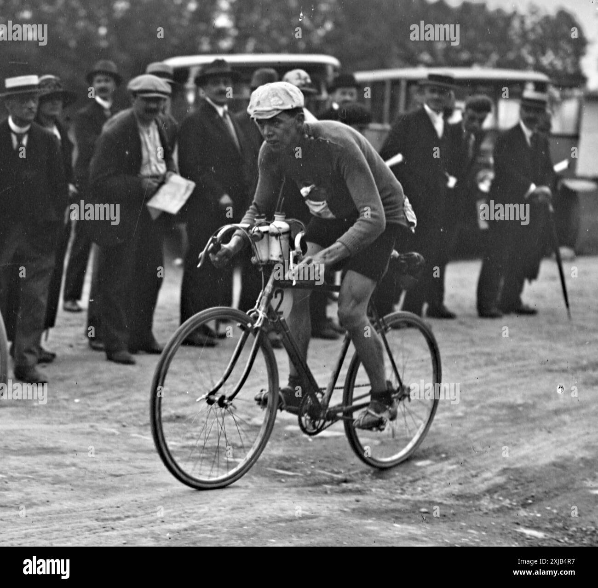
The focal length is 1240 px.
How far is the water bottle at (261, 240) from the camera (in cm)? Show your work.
Opposite edges: (262, 216), (261, 264)
Real size ≈ 21.9 cm
Apparent size = sqrt((262 - 261)^2 + (264 - 216)^2) = 48 px
Distance = focal length * real size / apparent size = 1240 * 21.9 / 48 = 565.8 cm
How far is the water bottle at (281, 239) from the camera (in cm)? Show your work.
Opposite edges: (281, 213), (283, 260)
Real size ≈ 21.8 cm
Apparent size = sqrt((283 - 281)^2 + (260 - 213)^2) = 47 px
Distance = focal length * real size / apparent size = 1240 * 21.8 / 47 = 575.1 cm
